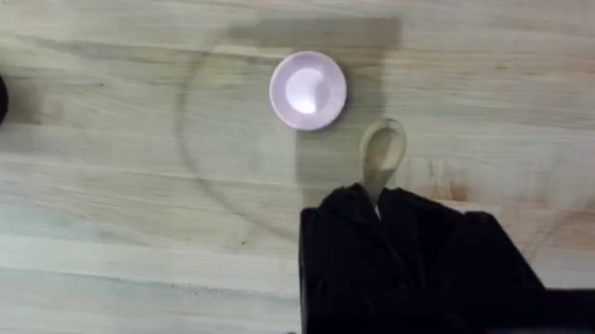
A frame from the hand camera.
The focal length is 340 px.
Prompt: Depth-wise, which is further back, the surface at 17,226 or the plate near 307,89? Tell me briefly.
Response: That's the surface at 17,226.

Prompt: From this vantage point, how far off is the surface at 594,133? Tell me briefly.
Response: 14.1 in or so.

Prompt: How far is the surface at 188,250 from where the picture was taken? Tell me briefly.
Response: The camera is 16.1 in from the surface at 188,250.

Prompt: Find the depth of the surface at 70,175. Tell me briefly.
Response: 15.3 in.

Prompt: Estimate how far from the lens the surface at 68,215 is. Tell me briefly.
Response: It's roughly 15.8 in from the lens.

